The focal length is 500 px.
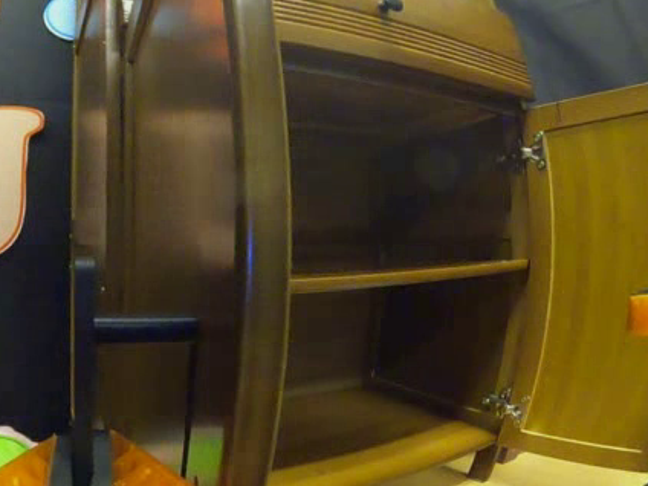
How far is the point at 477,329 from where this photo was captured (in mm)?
737

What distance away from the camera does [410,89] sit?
52.8 centimetres

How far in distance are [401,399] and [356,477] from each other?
306mm

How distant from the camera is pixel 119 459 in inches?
4.52

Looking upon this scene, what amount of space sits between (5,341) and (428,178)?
829 mm

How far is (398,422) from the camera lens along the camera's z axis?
74.3 centimetres

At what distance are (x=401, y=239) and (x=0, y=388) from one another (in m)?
0.81

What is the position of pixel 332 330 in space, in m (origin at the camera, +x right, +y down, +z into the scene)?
(0.024, 0.186, 0.934)

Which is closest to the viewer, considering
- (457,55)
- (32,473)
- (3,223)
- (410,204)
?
(32,473)

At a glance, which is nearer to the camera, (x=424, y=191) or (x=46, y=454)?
(x=46, y=454)

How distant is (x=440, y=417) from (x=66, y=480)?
74.9 centimetres

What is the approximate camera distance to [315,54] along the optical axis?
44.0 cm

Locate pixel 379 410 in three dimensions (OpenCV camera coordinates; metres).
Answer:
(0.120, 0.312, 0.801)

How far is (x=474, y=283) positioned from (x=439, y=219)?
0.14m

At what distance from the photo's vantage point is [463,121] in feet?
2.32

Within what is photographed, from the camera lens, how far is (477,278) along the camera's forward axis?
2.463 feet

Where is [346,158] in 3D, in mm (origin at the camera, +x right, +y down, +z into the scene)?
(48, -176, 928)

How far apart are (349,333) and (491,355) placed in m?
0.33

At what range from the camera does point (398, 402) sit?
0.83 metres

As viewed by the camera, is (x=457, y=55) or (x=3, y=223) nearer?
(x=457, y=55)

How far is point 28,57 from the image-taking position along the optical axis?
0.72 meters

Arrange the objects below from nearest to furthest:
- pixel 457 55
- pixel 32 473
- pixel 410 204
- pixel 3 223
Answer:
pixel 32 473 → pixel 457 55 → pixel 3 223 → pixel 410 204

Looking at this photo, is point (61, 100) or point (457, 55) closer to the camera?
point (457, 55)
